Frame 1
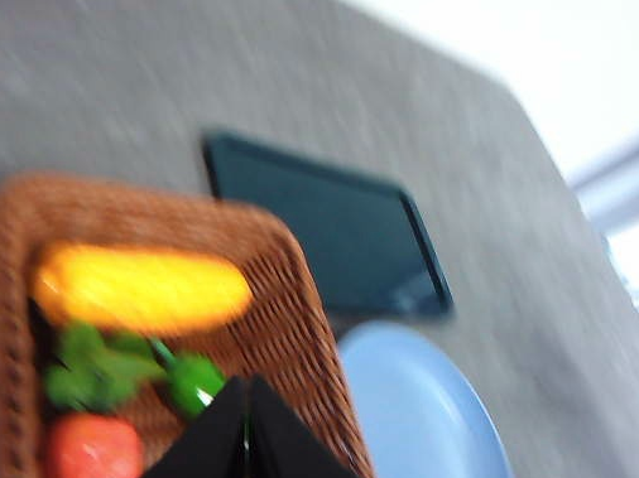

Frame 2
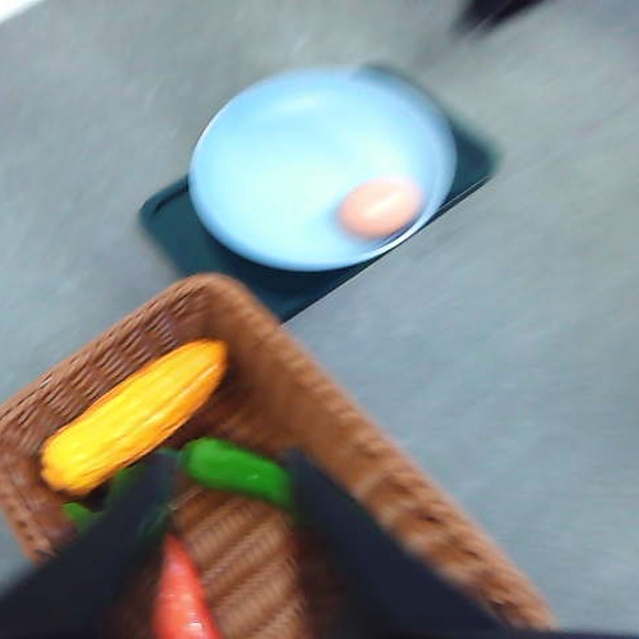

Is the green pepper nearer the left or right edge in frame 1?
left
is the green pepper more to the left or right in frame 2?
left
